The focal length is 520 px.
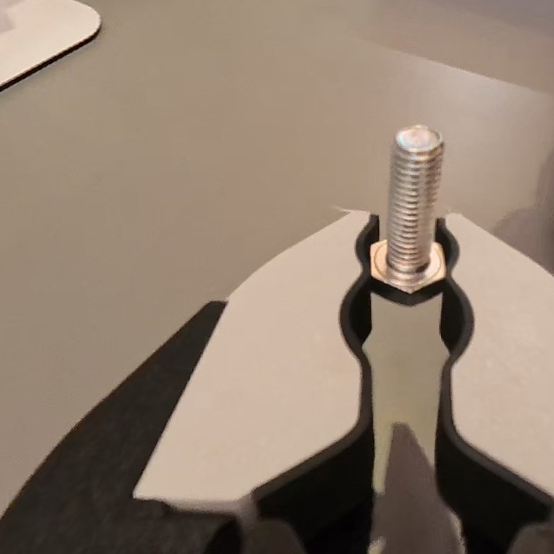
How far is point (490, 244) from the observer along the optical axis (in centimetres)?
10.5

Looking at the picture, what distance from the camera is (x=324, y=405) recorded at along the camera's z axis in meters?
0.08

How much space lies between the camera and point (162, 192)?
0.27m

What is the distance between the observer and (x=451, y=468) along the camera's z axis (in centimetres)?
7.0

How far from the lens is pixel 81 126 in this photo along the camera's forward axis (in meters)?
0.30
